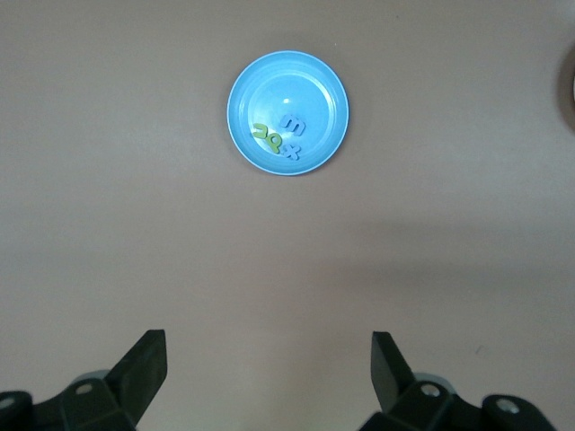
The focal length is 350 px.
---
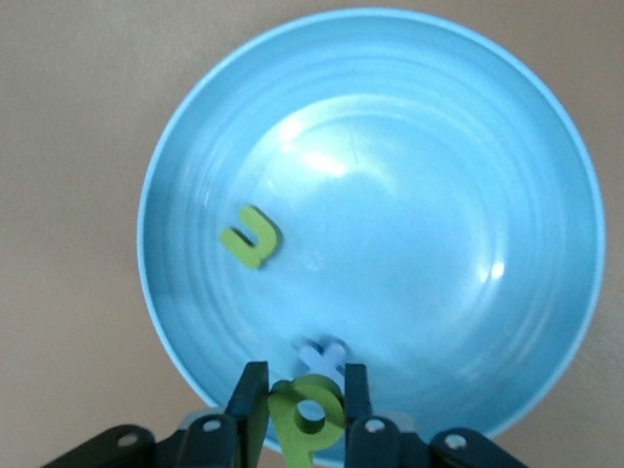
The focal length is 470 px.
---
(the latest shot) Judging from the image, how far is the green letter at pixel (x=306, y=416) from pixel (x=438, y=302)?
92 mm
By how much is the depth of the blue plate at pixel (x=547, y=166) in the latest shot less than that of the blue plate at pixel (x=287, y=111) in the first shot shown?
393 mm
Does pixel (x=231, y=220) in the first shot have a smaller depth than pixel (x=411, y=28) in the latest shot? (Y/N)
N
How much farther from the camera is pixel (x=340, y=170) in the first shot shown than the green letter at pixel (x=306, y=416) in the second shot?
444 mm
